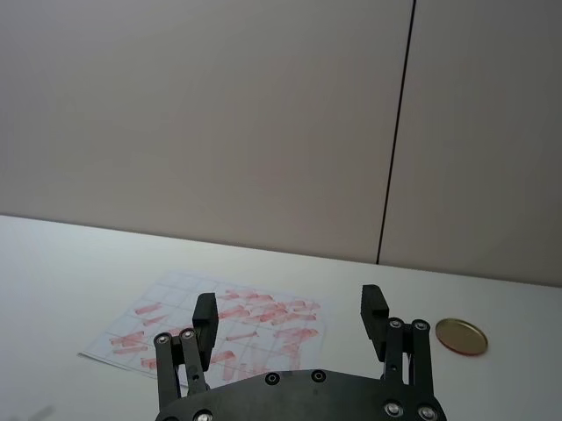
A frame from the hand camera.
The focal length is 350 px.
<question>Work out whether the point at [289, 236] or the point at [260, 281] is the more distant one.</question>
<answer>The point at [289, 236].</answer>
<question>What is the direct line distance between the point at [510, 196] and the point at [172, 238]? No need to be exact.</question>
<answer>62 cm.</answer>
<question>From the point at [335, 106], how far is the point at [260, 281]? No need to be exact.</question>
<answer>32 cm.</answer>
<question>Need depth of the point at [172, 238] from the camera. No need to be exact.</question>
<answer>70 cm.</answer>
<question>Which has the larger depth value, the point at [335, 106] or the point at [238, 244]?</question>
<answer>The point at [238, 244].</answer>
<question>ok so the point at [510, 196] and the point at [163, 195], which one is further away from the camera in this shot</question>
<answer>The point at [163, 195].</answer>
